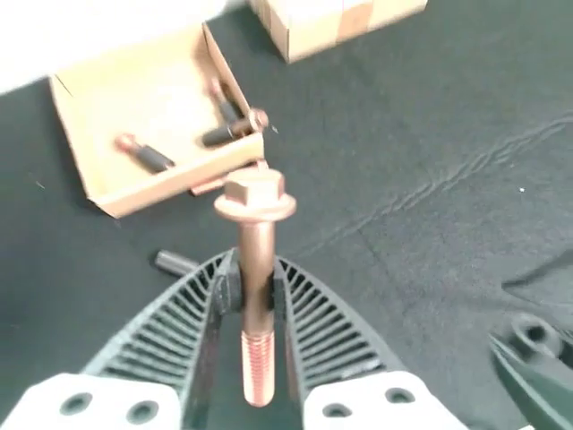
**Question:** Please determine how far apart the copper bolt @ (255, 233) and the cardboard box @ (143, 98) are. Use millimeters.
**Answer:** 354 millimeters

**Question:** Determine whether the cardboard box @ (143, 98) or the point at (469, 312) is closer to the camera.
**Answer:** the point at (469, 312)

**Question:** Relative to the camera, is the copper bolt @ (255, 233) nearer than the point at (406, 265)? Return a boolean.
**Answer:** true

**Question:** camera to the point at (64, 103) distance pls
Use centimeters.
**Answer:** 37.9 centimeters

